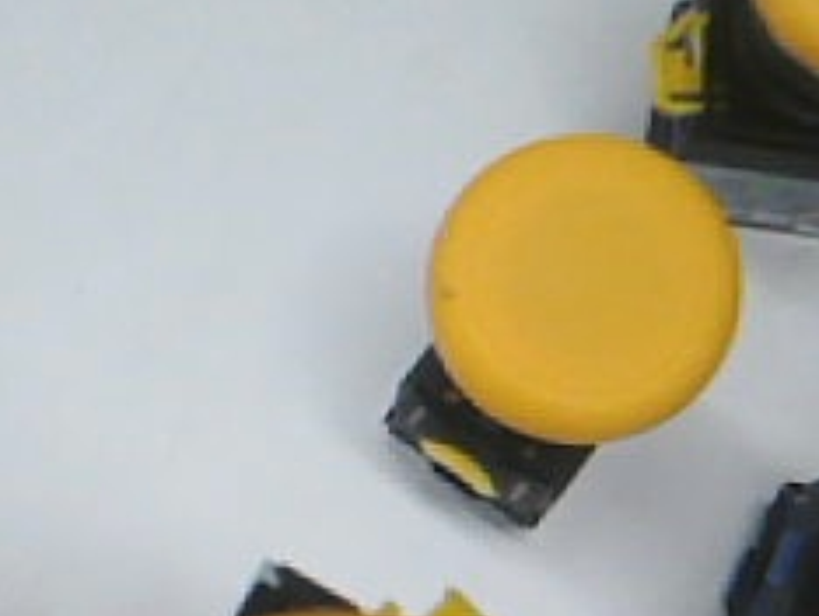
Would a ruler show the yellow button located at (x=582, y=257) as wider than 3 in?
[A] Yes
[B] No
=> B
Camera distance of the yellow button located at (x=582, y=257)?
[A] 8 in
[B] 21 in
[C] 5 in
[D] 13 in
=> A
